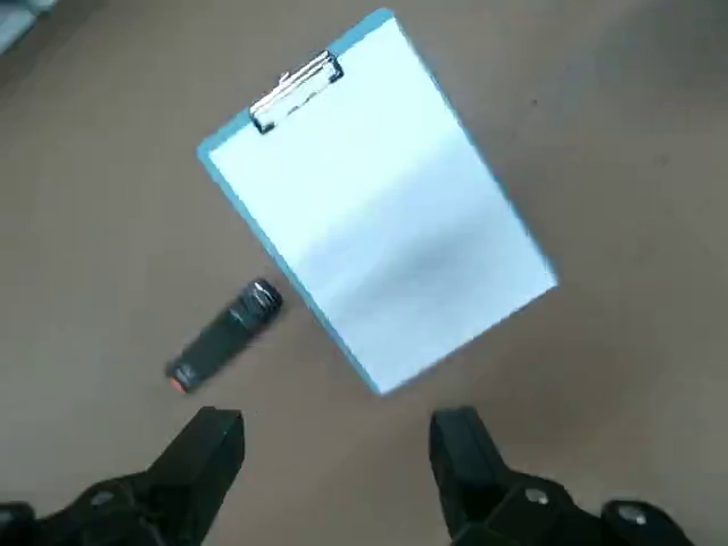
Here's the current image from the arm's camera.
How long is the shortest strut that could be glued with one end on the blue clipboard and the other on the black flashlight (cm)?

Approximately 1.6 cm

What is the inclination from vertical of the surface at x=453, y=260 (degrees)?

Approximately 90°

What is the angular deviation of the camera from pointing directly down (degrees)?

Approximately 11°

